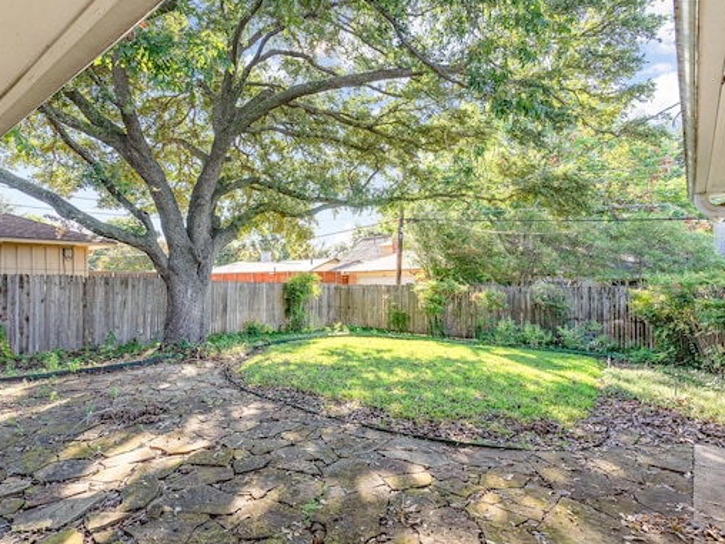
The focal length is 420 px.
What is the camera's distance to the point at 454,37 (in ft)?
17.3

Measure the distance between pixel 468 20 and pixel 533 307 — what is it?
7556 mm

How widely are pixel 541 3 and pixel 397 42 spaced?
1944 mm

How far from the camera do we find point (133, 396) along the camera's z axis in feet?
16.1

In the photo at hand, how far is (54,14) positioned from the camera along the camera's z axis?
130 cm

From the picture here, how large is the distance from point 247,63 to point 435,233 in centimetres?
780

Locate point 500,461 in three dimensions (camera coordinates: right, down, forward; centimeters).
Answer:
(111, 154, 340)

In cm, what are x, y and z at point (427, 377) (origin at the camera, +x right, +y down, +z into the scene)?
(96, 158, 625)

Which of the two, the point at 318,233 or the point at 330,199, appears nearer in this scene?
the point at 330,199

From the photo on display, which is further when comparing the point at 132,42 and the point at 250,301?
the point at 250,301

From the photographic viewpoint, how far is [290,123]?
8.64 m

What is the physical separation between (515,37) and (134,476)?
603cm

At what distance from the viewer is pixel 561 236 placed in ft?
48.4

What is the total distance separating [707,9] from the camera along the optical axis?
4.08ft

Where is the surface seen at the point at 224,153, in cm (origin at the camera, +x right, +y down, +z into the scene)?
(-274, -235, 826)

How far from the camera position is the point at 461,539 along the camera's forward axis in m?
2.33

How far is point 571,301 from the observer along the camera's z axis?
999 centimetres

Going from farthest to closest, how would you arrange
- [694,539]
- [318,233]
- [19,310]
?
[318,233], [19,310], [694,539]

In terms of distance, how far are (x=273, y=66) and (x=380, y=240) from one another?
19.8 meters

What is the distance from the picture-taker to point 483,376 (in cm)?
644

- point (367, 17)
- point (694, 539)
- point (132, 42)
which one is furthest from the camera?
point (367, 17)

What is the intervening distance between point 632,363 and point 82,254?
13.4 meters

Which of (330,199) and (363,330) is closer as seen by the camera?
(330,199)
